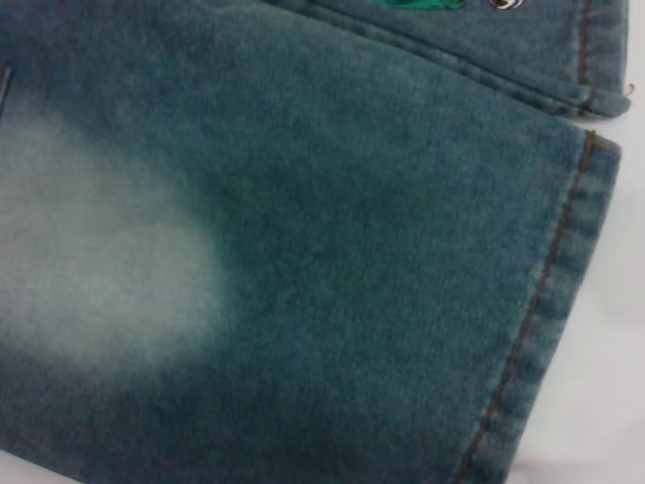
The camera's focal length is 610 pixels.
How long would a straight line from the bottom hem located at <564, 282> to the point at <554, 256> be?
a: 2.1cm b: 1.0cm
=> b: 1.0cm
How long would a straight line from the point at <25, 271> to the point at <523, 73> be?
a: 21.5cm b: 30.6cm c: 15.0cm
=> a: 21.5cm
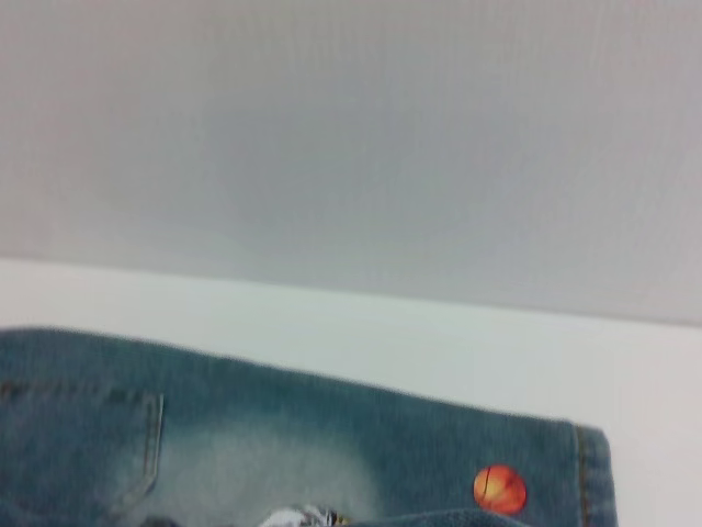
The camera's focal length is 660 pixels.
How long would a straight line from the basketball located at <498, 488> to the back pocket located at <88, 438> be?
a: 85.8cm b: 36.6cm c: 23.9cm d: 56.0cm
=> c: 23.9cm
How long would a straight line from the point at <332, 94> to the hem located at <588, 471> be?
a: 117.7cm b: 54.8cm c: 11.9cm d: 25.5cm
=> d: 25.5cm
